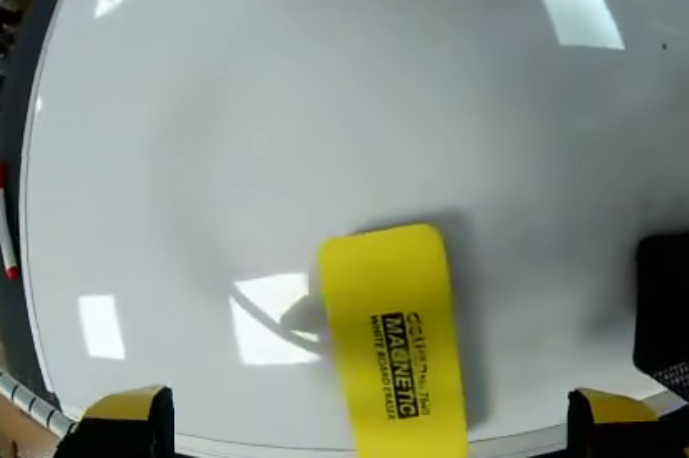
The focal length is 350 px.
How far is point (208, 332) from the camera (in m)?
0.17
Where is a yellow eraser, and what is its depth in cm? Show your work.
Position in the image: (386, 277)
Edge pixels: (337, 362), (455, 343)
Size in pixels = sqrt((455 - 337)^2 + (362 - 343)^2) = 120 px
True size ≈ 4.7 cm
Depth = focal length * true size / size in pixels = 350 * 4.7 / 120 = 13.7 cm
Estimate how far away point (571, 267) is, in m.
0.14
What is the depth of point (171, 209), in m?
0.17
